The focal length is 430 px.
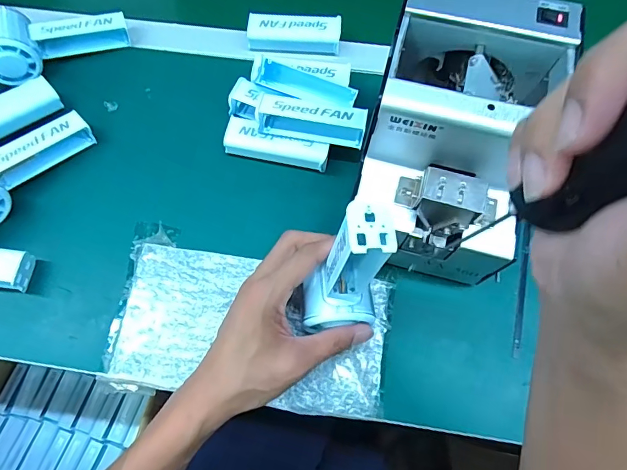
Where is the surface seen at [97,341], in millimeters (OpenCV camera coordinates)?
(-187, 92, 358)

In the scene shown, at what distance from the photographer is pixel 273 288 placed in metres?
0.30

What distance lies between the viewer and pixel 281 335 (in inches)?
12.05

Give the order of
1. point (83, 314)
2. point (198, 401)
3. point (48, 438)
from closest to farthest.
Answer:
point (198, 401) → point (83, 314) → point (48, 438)

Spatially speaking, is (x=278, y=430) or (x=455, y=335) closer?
(x=455, y=335)

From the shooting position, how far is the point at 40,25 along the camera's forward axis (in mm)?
439

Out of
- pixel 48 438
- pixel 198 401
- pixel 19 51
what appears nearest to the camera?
pixel 198 401

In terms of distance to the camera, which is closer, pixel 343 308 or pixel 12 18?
pixel 343 308

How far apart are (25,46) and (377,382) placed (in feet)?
1.56

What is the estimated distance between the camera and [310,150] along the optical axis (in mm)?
407

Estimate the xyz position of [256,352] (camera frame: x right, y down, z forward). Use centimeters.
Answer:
(-4.0, 8.2, 29.7)

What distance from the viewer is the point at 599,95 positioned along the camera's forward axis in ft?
0.42

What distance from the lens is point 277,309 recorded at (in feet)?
1.00

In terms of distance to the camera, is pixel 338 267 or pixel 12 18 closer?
pixel 338 267

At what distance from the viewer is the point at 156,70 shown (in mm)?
471

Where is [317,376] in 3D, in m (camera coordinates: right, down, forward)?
(0.003, 0.117, 0.353)

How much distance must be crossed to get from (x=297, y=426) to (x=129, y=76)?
1.414ft

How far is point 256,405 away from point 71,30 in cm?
43.1

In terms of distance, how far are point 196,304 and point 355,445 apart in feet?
0.93

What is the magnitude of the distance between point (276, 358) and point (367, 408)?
0.325ft

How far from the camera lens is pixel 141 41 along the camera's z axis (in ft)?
1.58

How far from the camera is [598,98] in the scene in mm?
129

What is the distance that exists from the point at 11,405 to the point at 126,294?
66.5cm
